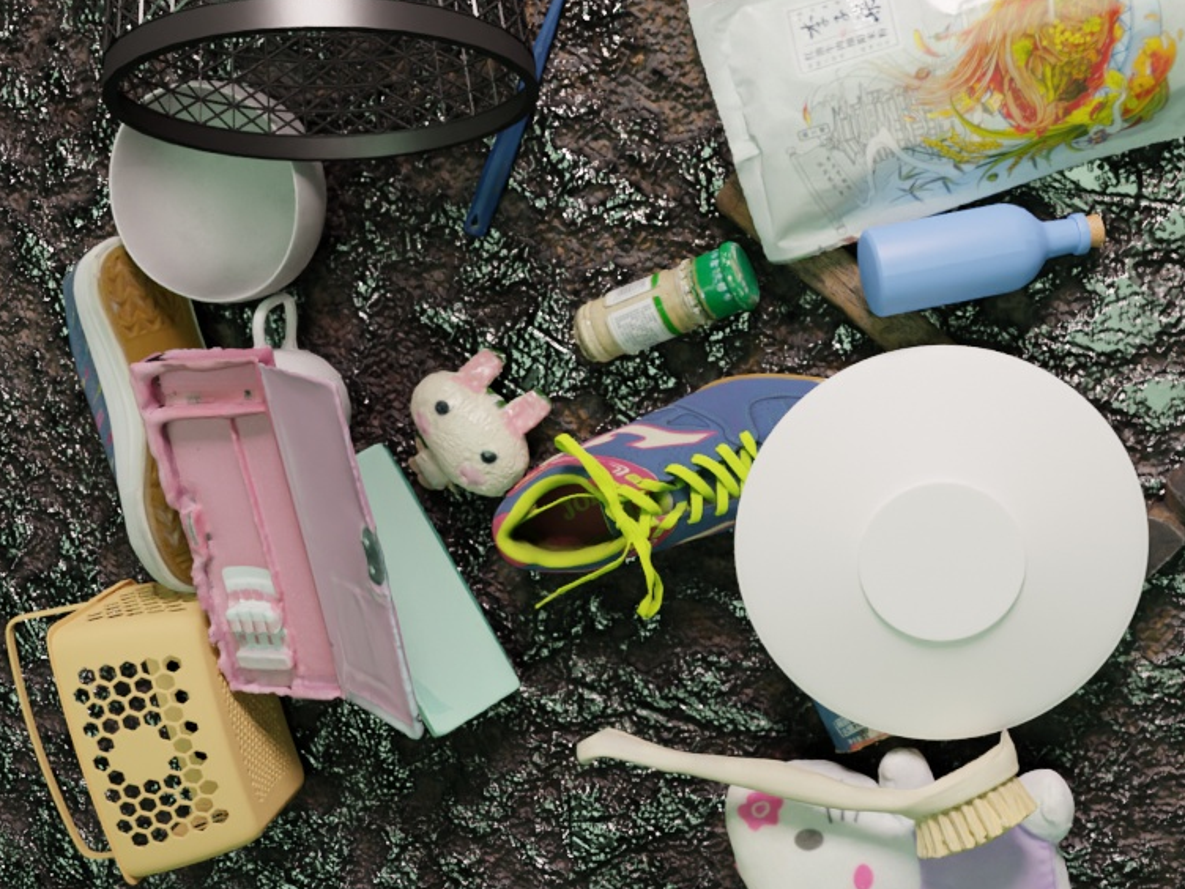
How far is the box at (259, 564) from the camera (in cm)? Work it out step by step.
Edge pixels: (133, 364), (420, 735)
Actual size parallel to the image plane ≈ 28.2 cm
Size in pixels = √((420 - 133)² + (735 - 364)²) = 469 px
Focal length ≈ 1450 px
Depth = focal length × actual size / size in pixels = 1450 × 28.2 / 469 = 87.2 cm
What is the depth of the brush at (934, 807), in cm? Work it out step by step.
Edge pixels: (576, 759), (1019, 762)
Actual size parallel to the image plane ≈ 25.7 cm
Size in pixels = √((1019 - 576)² + (762 - 759)²) = 443 px
Depth = focal length × actual size / size in pixels = 1450 × 25.7 / 443 = 84.1 cm
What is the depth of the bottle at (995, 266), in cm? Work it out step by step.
Edge pixels: (860, 276), (1102, 228)
Actual size parallel to the image plane ≈ 13.4 cm
Size in pixels = √((1102 - 860)² + (276 - 228)²) = 247 px
Depth = focal length × actual size / size in pixels = 1450 × 13.4 / 247 = 78.7 cm
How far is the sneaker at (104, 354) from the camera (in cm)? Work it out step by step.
Edge pixels: (88, 252), (192, 592)
Actual size parallel to the image plane ≈ 23.5 cm
Size in pixels = √((192 - 88)² + (592 - 252)²) = 356 px
Depth = focal length × actual size / size in pixels = 1450 × 23.5 / 356 = 95.7 cm
